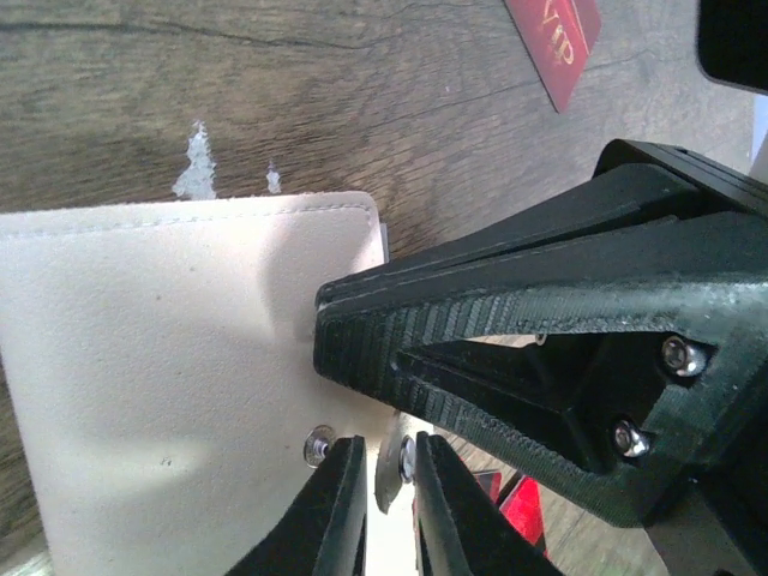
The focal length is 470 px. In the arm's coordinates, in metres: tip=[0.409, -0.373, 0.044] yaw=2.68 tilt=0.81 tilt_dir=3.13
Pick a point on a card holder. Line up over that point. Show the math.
Card holder: at (156, 360)
Going straight down, the gripper lands at: (384, 459)
Error right in the picture ≈ -0.039 m
Error up in the picture ≈ 0.025 m
Picture right, in the arm's axes = (cos(yaw), sin(yaw)) = (cos(2.68), sin(2.68)) = (-0.895, 0.445)
Picture up, in the arm's axes = (-sin(yaw), cos(yaw)) = (-0.445, -0.895)
Move = error right × picture right + error up × picture up = -0.039 × (-0.895, 0.445) + 0.025 × (-0.445, -0.895) = (0.024, -0.040) m
Target = tip + move = (0.409, -0.373) + (0.024, -0.040) = (0.433, -0.413) m
Length of the move = √(0.024² + (-0.040)²) = 0.047 m
Already lined up (within 0.02 m)? 0.047 ≥ 0.02, so no
